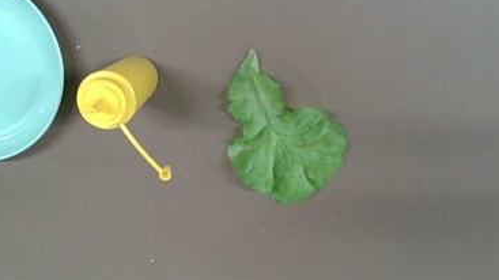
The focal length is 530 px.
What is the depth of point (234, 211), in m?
0.598
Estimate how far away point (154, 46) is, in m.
0.548
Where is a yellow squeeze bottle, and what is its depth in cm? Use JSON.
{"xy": [113, 93], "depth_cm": 40.7}
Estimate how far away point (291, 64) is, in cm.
55.4
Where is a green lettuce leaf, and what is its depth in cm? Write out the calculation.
Location: (288, 151)
Edge pixels: (228, 99), (325, 181)
Apparent size = √((325 - 228)² + (181 - 99)²) = 127 px
Physical size ≈ 14.0 cm
Distance from the camera = focal length × physical size / apparent size = 530 × 14.0 / 127 = 58.4 cm
